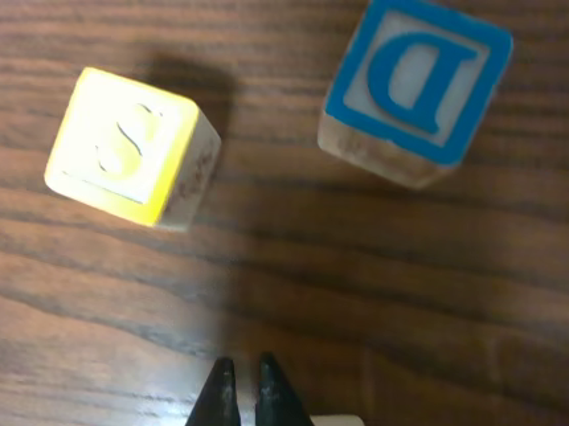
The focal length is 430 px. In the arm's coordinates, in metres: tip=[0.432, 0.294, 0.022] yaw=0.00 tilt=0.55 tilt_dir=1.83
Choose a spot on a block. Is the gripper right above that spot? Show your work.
Block: pixel (428, 54)
Spot straight below the gripper: (248, 369)
Gap right in the picture: about 0.041 m
Gap up in the picture: about 0.072 m
Picture right, in the arm's axes = (cos(yaw), sin(yaw)) = (cos(0.00), sin(0.00)) = (1.000, 0.000)
Picture up, in the arm's axes = (-sin(yaw), cos(yaw)) = (0.000, 1.000)
Move = gap right * picture right + gap up * picture up = 0.041 * (1.000, 0.000) + 0.072 * (0.000, 1.000) = (0.041, 0.072) m
Goal = tip + move = (0.432, 0.294) + (0.041, 0.072) = (0.473, 0.366) m
Distance to move = sqrt(0.041^2 + 0.072^2) = 0.083 m
Lined up (within 0.02 m)? 0.083 >= 0.02, so no
